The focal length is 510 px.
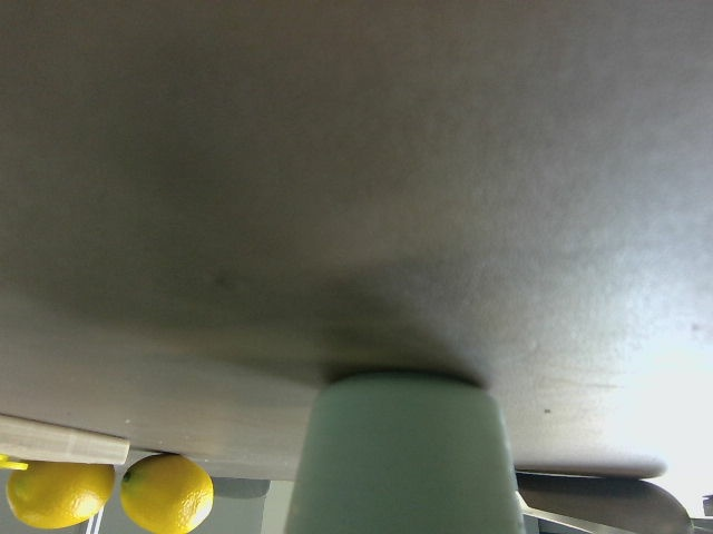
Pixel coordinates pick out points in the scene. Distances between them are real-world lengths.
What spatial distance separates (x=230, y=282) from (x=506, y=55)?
0.062 m

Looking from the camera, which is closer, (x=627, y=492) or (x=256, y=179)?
(x=256, y=179)

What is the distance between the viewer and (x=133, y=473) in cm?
43.1

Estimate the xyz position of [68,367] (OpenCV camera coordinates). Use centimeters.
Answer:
(-9.1, 3.2, 16.1)

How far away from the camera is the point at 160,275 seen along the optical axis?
8.8cm

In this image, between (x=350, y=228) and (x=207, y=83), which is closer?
(x=207, y=83)

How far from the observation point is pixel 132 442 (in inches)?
15.07

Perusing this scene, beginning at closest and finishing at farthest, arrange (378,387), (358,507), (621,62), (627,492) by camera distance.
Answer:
(621,62) → (358,507) → (378,387) → (627,492)

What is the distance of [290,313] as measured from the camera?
102 mm

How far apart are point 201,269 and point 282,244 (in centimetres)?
1.9

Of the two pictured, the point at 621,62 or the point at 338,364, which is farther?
the point at 338,364

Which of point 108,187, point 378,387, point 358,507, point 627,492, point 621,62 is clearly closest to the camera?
point 621,62

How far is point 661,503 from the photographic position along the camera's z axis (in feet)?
1.222

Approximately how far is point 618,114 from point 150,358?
0.133 meters

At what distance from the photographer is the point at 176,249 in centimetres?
7.9

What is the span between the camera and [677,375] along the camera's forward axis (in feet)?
0.414

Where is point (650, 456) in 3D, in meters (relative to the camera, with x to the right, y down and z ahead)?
(0.157, 0.103, 0.277)

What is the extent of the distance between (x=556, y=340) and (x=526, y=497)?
1.071 ft

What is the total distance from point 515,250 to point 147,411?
213mm

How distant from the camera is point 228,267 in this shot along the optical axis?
0.084m

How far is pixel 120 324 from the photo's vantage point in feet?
0.381

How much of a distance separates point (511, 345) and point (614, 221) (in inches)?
2.09

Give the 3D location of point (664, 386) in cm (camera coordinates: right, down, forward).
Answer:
(8.2, 3.2, 13.7)
